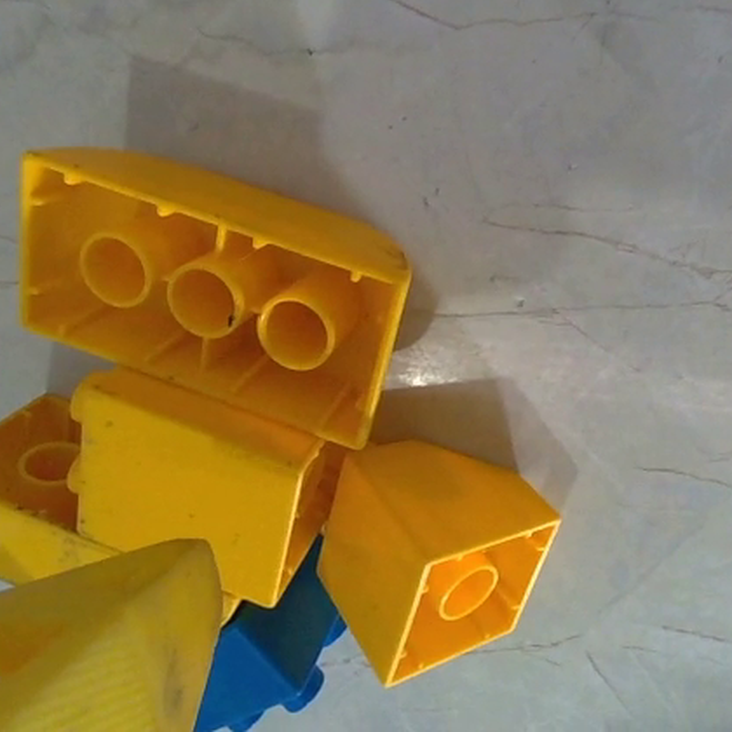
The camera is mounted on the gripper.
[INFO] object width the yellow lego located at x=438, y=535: 4.1 cm
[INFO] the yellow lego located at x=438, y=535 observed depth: 11.3 cm
